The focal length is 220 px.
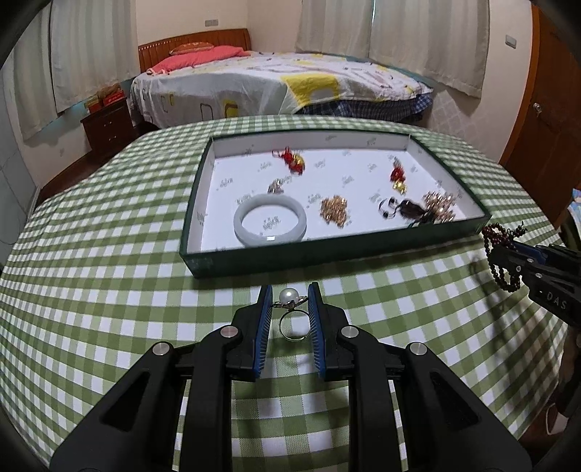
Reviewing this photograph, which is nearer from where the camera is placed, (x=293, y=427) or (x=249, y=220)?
(x=293, y=427)

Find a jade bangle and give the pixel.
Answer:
[269, 222]

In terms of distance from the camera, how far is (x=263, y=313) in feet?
0.298

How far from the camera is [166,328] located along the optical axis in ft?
0.468

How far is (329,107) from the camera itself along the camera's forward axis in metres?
0.597

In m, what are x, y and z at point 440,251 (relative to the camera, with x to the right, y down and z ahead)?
(0.157, 0.018, 0.197)

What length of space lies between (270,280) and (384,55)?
1.909 metres

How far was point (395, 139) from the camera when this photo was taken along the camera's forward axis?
12.86 inches

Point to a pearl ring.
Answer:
[291,313]

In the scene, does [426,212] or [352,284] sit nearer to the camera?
[352,284]

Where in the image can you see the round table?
[91,254]

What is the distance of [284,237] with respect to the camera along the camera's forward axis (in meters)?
0.200

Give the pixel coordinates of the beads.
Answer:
(512,285)

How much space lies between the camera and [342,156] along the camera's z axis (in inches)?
12.22

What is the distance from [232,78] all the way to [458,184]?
2.185ft

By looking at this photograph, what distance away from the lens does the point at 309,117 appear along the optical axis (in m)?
0.481

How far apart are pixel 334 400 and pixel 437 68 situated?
6.119 feet

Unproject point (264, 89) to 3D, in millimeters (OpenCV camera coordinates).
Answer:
(-68, -383, 500)

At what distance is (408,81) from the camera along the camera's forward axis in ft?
3.467

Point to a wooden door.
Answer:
(552, 109)

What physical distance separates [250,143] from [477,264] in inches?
13.19

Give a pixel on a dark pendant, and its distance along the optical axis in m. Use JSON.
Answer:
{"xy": [410, 211], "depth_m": 0.221}

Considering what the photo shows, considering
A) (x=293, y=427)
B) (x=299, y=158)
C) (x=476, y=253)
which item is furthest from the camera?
(x=299, y=158)
